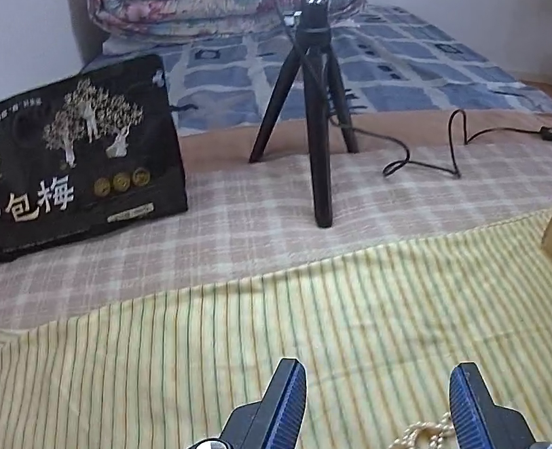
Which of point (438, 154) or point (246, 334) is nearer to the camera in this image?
point (246, 334)

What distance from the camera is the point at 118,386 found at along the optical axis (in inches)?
10.01

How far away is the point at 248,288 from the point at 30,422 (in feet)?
0.641

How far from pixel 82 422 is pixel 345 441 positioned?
17.2cm

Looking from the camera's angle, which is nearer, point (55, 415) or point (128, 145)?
point (55, 415)

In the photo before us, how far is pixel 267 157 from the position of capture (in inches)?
18.50

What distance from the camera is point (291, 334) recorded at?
0.915 ft

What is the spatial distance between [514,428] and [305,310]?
0.738 feet

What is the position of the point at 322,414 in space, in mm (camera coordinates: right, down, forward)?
(24, 113, 231)

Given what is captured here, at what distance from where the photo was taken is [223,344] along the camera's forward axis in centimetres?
27.7

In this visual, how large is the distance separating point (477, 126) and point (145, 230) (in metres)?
0.442

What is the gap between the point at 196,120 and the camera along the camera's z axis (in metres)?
0.581

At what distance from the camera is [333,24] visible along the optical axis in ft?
3.387

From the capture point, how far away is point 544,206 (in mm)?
375

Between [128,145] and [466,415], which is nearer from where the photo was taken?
[466,415]

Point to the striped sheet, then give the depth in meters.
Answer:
(102, 381), 0.257 meters

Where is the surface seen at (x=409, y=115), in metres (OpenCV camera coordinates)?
(0.176, -0.153, 0.540)

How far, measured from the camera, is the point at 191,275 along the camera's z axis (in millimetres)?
331
